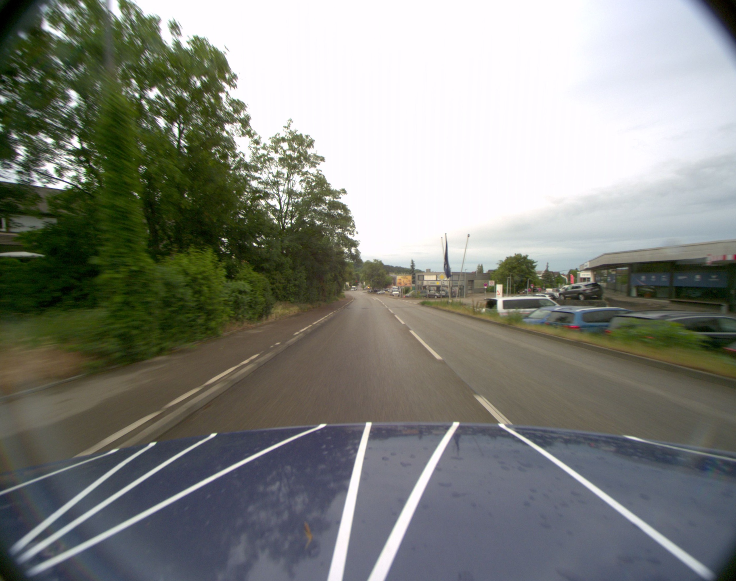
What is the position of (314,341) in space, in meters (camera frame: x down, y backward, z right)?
(1.64, -8.86, -1.89)

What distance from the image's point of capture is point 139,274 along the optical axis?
16.9 feet

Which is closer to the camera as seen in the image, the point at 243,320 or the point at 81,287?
the point at 243,320

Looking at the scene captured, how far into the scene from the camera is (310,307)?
20.3 metres

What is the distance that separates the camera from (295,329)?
35.9 ft

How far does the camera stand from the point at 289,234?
20.9 meters

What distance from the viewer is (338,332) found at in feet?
35.2

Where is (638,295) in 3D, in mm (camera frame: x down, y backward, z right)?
(154, -22455, 23408)

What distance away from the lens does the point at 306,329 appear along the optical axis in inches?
432

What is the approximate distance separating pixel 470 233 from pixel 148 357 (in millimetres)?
24846

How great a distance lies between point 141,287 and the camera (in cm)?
525

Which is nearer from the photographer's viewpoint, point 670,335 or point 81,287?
point 670,335

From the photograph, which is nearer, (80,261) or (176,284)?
(176,284)

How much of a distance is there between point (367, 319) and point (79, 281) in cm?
1451

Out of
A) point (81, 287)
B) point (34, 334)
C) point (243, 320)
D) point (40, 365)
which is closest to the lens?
point (40, 365)

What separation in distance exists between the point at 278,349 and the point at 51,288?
1234cm

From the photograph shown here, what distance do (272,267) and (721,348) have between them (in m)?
18.0

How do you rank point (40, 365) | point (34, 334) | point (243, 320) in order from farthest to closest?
point (243, 320) > point (34, 334) > point (40, 365)

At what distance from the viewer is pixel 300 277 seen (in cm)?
1892

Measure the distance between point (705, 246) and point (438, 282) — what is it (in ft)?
158

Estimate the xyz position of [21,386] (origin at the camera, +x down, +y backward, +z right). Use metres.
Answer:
(1.33, -3.68, -4.96)

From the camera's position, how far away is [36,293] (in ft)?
37.0

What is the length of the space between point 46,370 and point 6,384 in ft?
2.52
